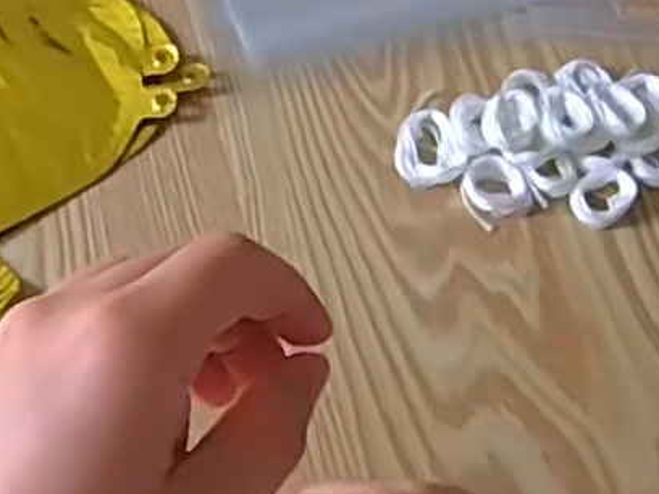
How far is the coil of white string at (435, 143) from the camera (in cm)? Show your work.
Edge pixels: (430, 107), (430, 188)
Actual size ≈ 3.5 cm
Size in the image = 188 - 107 = 81 px
Focal length ≈ 1060 px
Depth = focal length * actual size / size in the image = 1060 * 3.5 / 81 = 45.8 cm
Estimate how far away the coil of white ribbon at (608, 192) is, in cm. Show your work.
Edge pixels: (614, 160), (588, 227)
Actual size ≈ 3.0 cm
Size in the image = sqrt((614 - 588)^2 + (227 - 160)^2) = 72 px
Depth = focal length * actual size / size in the image = 1060 * 3.0 / 72 = 44.2 cm
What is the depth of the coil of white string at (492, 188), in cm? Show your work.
Edge pixels: (480, 156), (507, 218)
Actual size ≈ 2.9 cm
Size in the image = sqrt((507 - 480)^2 + (218 - 156)^2) = 68 px
Depth = focal length * actual size / size in the image = 1060 * 2.9 / 68 = 45.2 cm
